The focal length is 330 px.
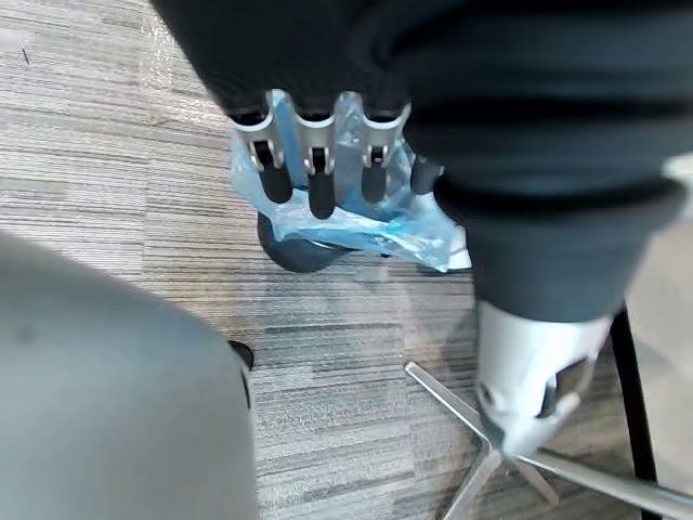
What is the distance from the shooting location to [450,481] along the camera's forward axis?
64.2 centimetres

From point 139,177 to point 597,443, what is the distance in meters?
1.114

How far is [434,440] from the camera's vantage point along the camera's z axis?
0.647 m

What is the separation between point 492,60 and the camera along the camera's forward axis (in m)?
0.041

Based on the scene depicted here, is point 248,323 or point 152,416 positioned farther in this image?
point 248,323

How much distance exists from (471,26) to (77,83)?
0.753m

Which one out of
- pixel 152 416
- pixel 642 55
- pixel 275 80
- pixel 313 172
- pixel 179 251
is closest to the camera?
pixel 642 55

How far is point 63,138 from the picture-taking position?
521 millimetres

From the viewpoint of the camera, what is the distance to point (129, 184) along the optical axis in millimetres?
541

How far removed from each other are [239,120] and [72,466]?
0.354 ft

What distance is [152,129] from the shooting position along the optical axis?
0.573 metres

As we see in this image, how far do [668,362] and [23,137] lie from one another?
1309 millimetres

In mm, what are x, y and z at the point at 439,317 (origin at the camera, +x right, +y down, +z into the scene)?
(179, 104, 710)

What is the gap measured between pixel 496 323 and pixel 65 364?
10.9 cm

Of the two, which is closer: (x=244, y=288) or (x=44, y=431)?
(x=44, y=431)

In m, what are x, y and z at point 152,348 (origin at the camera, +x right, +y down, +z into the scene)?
(-0.069, 0.026, 0.109)

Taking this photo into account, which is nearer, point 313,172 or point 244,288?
point 313,172

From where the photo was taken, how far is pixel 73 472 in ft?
0.254

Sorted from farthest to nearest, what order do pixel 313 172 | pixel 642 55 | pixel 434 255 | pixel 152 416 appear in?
pixel 434 255 > pixel 313 172 > pixel 152 416 > pixel 642 55

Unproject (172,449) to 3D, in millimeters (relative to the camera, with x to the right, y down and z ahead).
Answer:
(-59, 57, 105)

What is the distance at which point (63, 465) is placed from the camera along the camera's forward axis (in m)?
0.076

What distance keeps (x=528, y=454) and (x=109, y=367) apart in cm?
64.8

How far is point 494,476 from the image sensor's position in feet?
2.174
